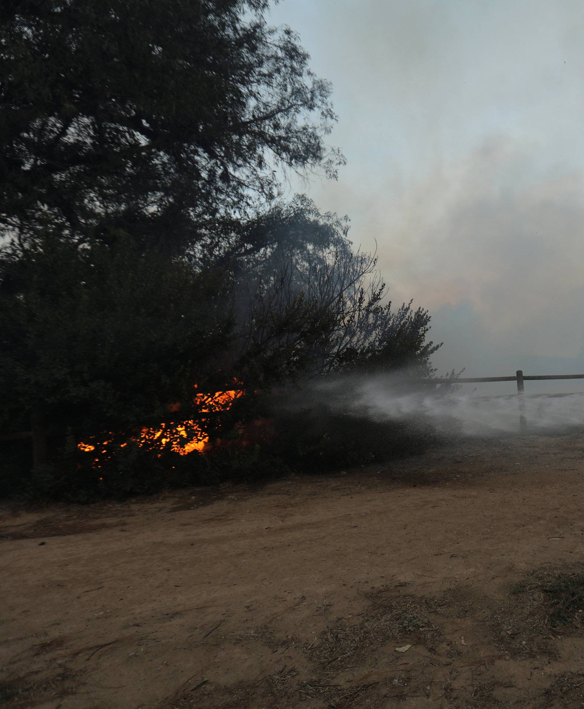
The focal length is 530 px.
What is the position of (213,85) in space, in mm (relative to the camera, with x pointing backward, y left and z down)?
(-10359, 1552, -5295)

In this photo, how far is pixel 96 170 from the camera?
10.3 m

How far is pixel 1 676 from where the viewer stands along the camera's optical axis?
301 cm

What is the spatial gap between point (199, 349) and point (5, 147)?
5.54 meters

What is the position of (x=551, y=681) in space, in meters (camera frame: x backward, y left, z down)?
(-2.67, -1.31, 1.66)

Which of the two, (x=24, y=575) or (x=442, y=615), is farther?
(x=24, y=575)

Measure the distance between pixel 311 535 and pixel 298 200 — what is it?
10.5 meters

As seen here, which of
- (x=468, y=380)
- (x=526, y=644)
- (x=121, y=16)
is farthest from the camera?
(x=468, y=380)

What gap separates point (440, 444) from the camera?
11.3 metres

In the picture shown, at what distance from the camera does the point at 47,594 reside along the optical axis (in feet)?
13.6

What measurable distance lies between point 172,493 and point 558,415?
11.5m

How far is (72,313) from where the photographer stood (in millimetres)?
7215

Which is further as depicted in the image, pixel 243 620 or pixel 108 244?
pixel 108 244

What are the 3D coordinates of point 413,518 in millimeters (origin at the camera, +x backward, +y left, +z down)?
(-5688, -1315, 1774)

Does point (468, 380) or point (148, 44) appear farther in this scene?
point (468, 380)

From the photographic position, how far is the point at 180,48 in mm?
10000

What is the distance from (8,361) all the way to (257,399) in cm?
347

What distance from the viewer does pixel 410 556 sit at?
441 centimetres

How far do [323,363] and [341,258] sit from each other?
9.55 feet

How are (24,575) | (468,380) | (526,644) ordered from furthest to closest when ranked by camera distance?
(468,380)
(24,575)
(526,644)

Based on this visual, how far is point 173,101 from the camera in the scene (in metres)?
9.90

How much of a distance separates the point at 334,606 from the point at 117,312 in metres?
5.13

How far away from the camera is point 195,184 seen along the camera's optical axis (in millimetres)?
11578
